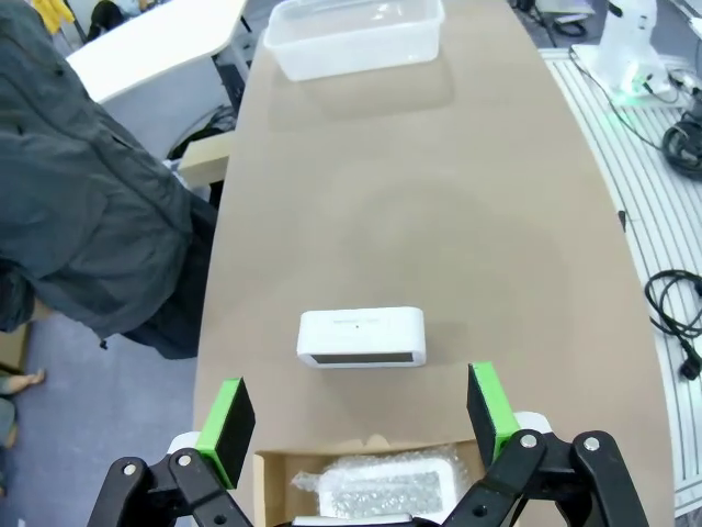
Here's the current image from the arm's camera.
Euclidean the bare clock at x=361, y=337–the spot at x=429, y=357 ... 99 millimeters
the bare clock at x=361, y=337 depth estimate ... 400 millimeters
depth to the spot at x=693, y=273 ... 522 millimeters
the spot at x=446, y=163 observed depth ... 564 millimeters
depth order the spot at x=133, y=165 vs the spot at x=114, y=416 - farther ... the spot at x=114, y=416
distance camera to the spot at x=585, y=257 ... 462 millimeters
